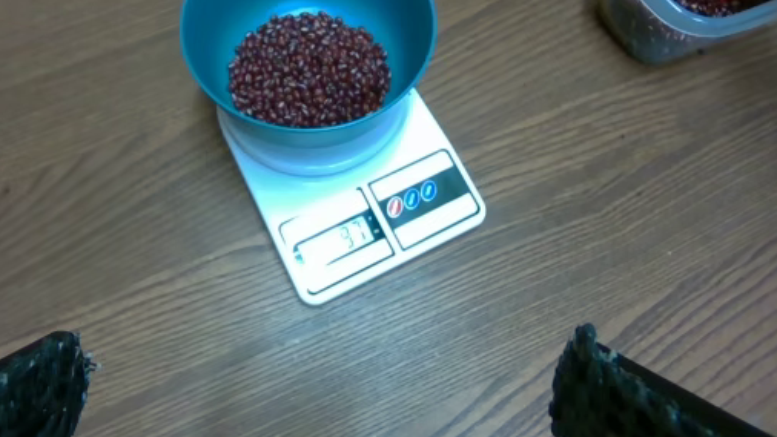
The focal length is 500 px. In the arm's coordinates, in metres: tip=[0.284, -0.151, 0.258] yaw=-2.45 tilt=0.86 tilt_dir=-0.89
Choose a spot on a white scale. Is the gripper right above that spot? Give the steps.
White scale: at (369, 200)
Going straight down, the gripper lands at: (319, 386)
Error right in the image ~ 0.034 m
Error up in the image ~ 0.128 m
Image right, in the arm's axes = (cos(yaw), sin(yaw)) = (cos(-2.45), sin(-2.45)) = (-0.770, -0.638)
Image up, in the arm's axes = (-sin(yaw), cos(yaw)) = (0.638, -0.770)
Move = error right * image right + error up * image up = 0.034 * (-0.770, -0.638) + 0.128 * (0.638, -0.770) = (0.055, -0.120) m
New position = tip + move = (0.284, -0.151) + (0.055, -0.120) = (0.339, -0.271) m
Length of the move = sqrt(0.055**2 + (-0.120)**2) = 0.132 m
Lined up (within 0.02 m)? 0.132 >= 0.02, so no
